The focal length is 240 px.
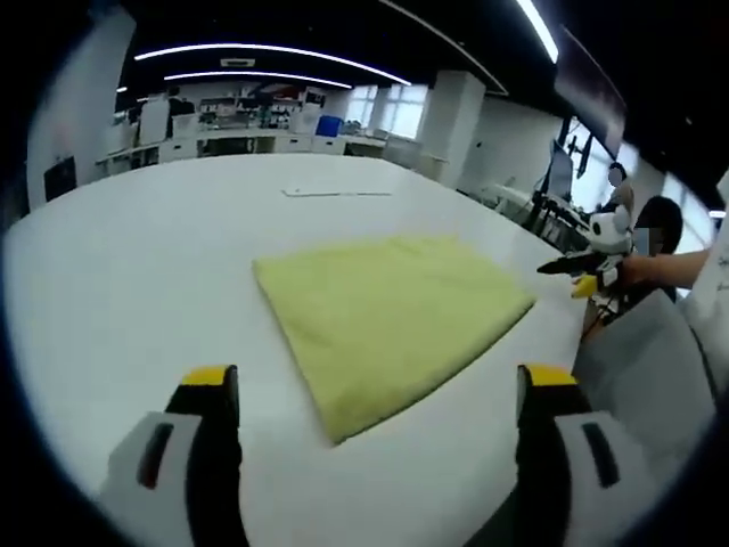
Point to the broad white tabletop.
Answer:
(137, 262)

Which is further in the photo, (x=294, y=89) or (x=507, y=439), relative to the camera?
(x=294, y=89)

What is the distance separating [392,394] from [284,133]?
8.242ft

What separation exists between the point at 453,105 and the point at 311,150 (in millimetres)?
3194

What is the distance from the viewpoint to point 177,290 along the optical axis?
0.645ft

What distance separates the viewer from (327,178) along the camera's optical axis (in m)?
0.673

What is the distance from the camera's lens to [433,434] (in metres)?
0.144

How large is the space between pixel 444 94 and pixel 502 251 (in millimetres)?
4805

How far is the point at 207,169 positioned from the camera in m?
0.596

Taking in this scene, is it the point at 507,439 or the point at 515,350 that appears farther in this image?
the point at 515,350

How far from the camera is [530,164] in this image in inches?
150.05

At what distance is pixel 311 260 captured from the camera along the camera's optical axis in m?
0.299

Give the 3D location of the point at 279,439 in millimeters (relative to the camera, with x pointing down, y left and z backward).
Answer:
(114, 63, -120)

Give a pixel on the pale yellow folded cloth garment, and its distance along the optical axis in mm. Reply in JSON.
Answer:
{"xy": [387, 313], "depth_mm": 249}

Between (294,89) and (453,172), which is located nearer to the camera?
(453,172)

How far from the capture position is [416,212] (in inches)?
22.52

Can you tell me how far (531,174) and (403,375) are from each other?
5.197 metres

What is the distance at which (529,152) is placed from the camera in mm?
3757

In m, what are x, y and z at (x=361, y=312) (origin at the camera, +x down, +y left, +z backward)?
(0.046, 0.014, -0.243)
